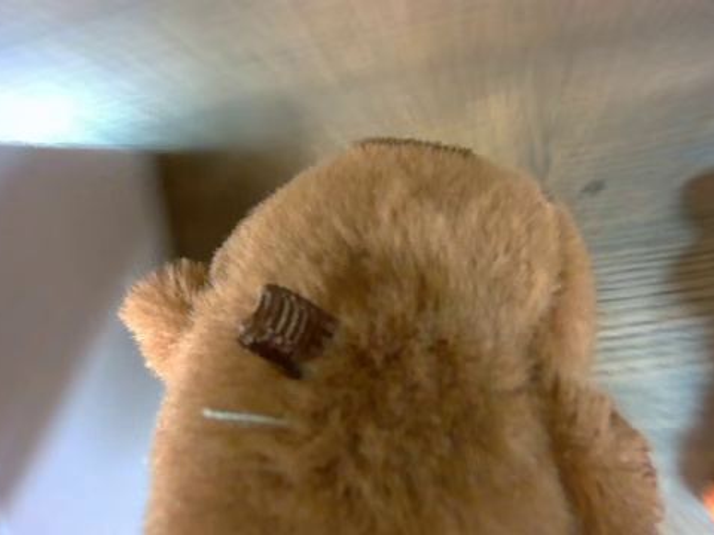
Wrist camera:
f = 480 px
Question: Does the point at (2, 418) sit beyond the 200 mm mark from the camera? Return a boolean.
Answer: false

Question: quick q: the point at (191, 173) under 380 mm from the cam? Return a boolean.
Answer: true

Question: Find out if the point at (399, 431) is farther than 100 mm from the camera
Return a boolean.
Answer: false

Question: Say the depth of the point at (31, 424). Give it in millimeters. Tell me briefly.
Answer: Depth: 115 mm.

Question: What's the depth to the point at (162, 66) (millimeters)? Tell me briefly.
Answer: That's 162 mm.

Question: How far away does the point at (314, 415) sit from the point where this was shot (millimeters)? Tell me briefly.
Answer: Roughly 67 mm.

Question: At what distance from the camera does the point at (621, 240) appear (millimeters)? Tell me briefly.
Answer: Around 150 mm.

